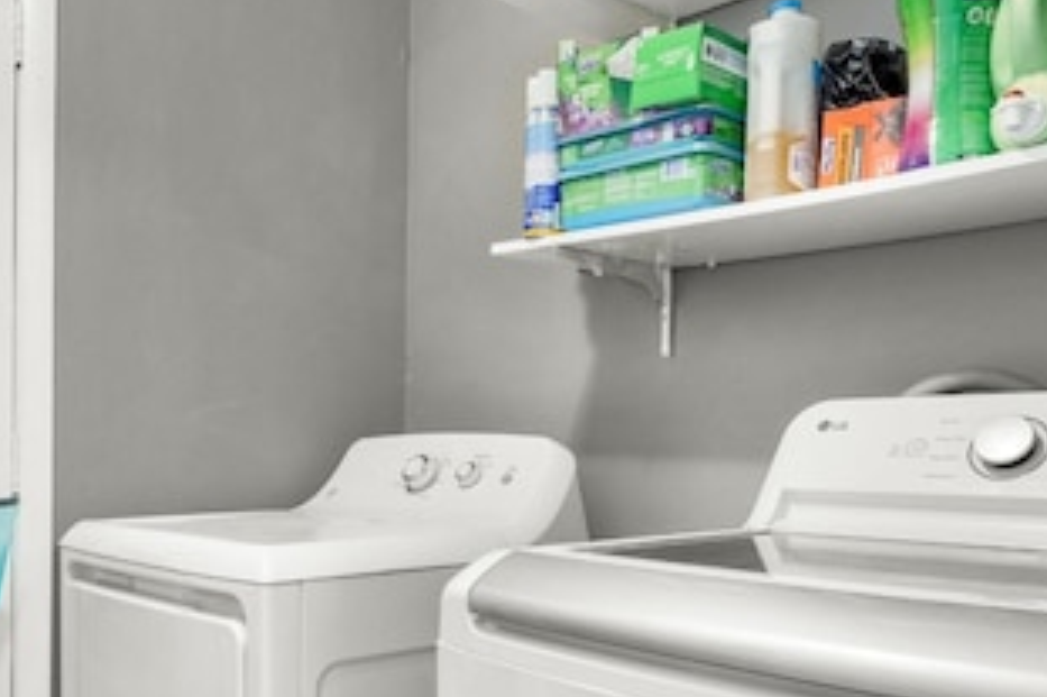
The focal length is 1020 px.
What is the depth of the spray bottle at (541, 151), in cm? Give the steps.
Opposite edges: (543, 68), (539, 236)
Physical size ~ 29.3 cm
Size in pixels = sqrt((543 - 539)**2 + (236 - 68)**2) = 168 px
Distance = focal length * physical size / size in pixels = 1020 * 29.3 / 168 = 177.9 cm
